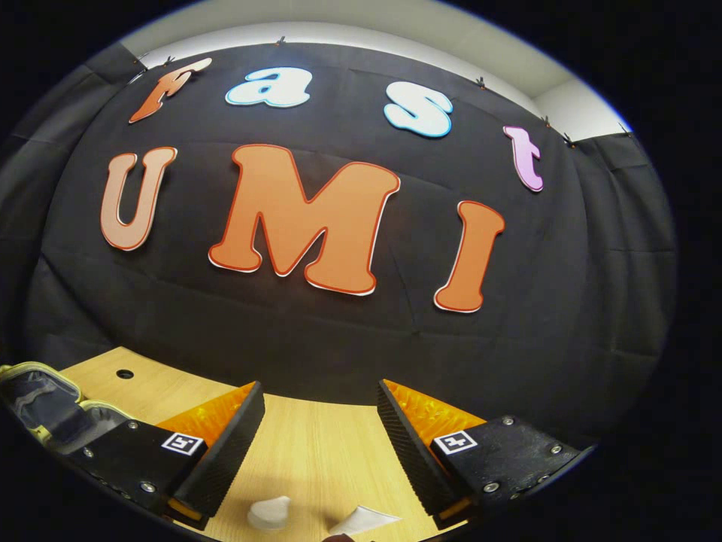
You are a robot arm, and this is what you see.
<question>How far from the camera would you say pixel <353, 147> is?</question>
<answer>About 43.9 cm</answer>
<question>How far is pixel <177, 339> from where the picture was taken?</question>
<answer>About 41.7 cm</answer>
<question>Need depth of pixel <198, 137> from the camera.</question>
<answer>About 37.0 cm</answer>
<question>Pixel <344, 285> is how far from the camera?</question>
<answer>About 45.2 cm</answer>
<question>Find which of pixel <260, 132> and pixel <438, 176> lies farther from the camera.</question>
<answer>Pixel <438, 176></answer>
